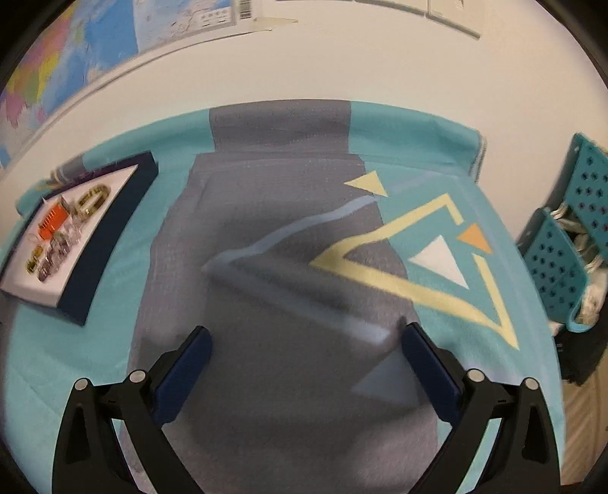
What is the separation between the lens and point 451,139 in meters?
0.23

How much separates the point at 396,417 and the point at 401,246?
102 mm

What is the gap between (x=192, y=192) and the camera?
18.3 centimetres

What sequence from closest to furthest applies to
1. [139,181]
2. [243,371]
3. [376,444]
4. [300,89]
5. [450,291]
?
[376,444] → [243,371] → [450,291] → [139,181] → [300,89]

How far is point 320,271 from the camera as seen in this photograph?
0.13 metres

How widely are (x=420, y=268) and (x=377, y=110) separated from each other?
207 millimetres

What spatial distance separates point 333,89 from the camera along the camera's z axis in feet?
0.71

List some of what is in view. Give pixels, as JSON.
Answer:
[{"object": "teal perforated basket", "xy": [566, 243]}, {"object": "orange band", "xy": [53, 222]}]

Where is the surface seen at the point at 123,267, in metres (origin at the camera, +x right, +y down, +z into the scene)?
(-0.140, 0.003, 0.139)

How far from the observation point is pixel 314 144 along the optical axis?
0.26m

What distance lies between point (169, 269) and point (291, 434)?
123mm

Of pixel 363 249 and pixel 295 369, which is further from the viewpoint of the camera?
pixel 363 249

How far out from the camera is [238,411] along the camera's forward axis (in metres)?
0.09

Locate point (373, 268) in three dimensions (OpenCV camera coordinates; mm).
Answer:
(39, 3, 133)

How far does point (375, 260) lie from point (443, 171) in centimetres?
15.9

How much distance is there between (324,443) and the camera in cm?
8.0

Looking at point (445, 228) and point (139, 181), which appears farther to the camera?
point (139, 181)

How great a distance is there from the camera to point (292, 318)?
4.63 inches
